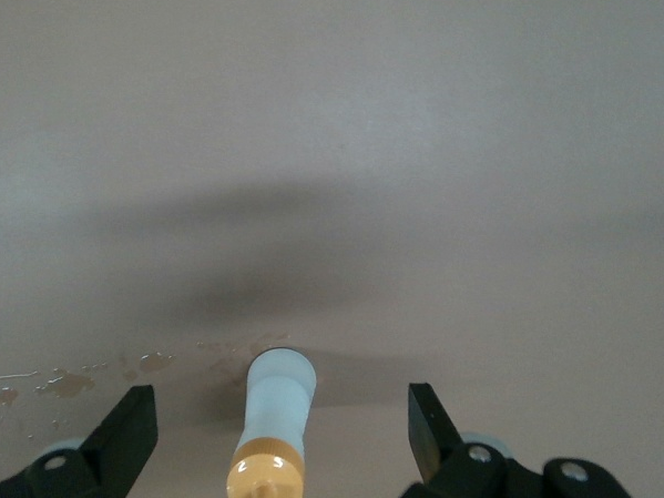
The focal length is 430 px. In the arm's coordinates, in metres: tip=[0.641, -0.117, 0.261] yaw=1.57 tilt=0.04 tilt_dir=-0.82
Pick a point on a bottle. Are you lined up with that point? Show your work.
Bottle: at (277, 420)
Spot straight below the gripper: (307, 254)
Offset right in the picture ≈ -0.021 m
Offset up in the picture ≈ -0.111 m
Picture right, in the arm's axes = (cos(yaw), sin(yaw)) = (cos(1.57), sin(1.57)) = (0.001, 1.000)
Picture up, in the arm's axes = (-sin(yaw), cos(yaw)) = (-1.000, 0.001)
Move = offset right · picture right + offset up · picture up = -0.021 · (0.001, 1.000) + (-0.111) · (-1.000, 0.001) = (0.111, -0.021) m
New position = tip + move = (0.641, -0.117) + (0.111, -0.021) = (0.752, -0.138) m
Length of the move = √(0.111² + (-0.021)²) = 0.113 m
Lined up (within 0.02 m)? 0.113 ≥ 0.02, so no
